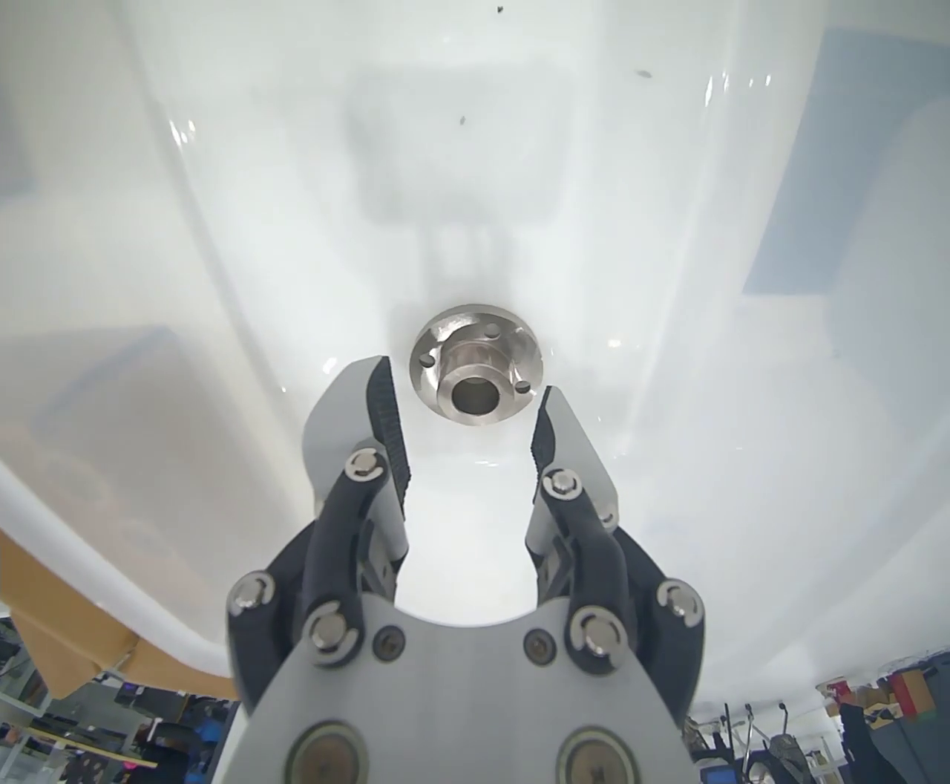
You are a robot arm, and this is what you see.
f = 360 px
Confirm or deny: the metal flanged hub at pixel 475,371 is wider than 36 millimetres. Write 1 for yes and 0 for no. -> 1
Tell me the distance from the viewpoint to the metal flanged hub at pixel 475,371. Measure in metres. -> 0.129
